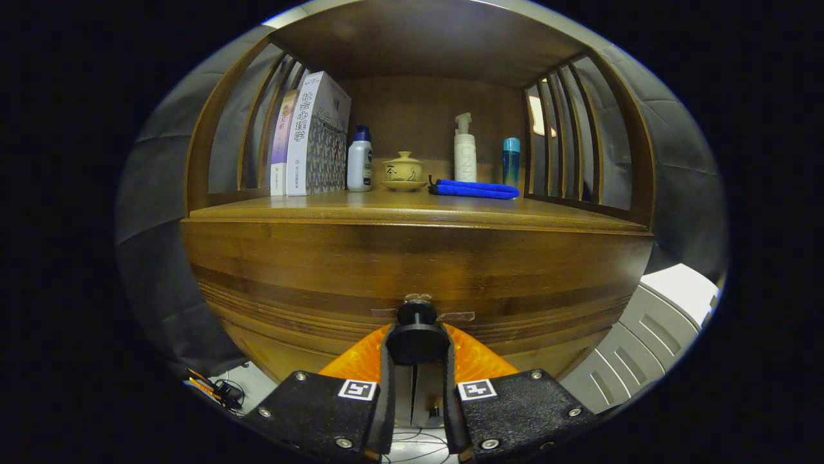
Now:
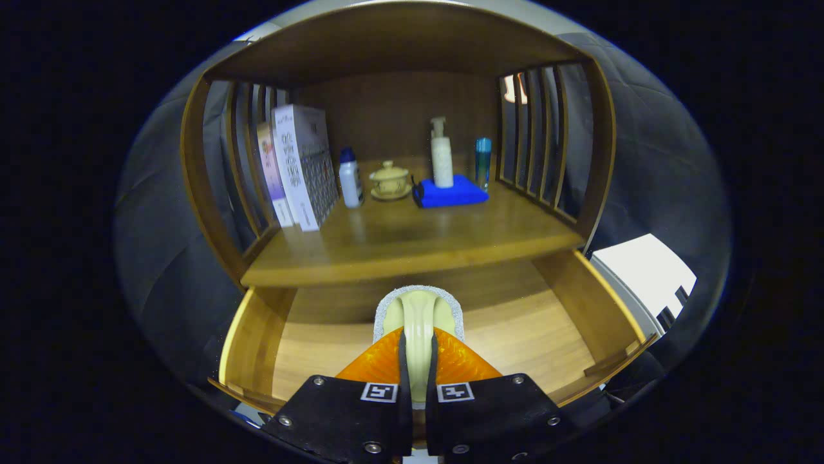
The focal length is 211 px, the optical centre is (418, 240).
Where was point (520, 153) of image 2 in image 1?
[550, 157]
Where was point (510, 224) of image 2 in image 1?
[549, 208]
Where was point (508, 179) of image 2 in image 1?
[539, 192]
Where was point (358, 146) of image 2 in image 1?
[377, 139]
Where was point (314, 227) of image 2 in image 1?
[302, 190]
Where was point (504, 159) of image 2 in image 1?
[533, 174]
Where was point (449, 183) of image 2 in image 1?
[472, 180]
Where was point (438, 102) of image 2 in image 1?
[465, 109]
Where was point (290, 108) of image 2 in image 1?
[320, 73]
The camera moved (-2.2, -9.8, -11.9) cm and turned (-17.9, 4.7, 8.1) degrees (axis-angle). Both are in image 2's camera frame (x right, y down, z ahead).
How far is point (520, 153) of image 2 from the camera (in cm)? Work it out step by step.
Match in image 1: (550, 157)
Lens distortion: too large to triangulate
Estimated depth ≈ 38.6 cm
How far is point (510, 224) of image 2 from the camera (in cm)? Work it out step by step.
Match in image 1: (549, 208)
Lens distortion: too large to triangulate
Estimated depth ≈ 31.4 cm
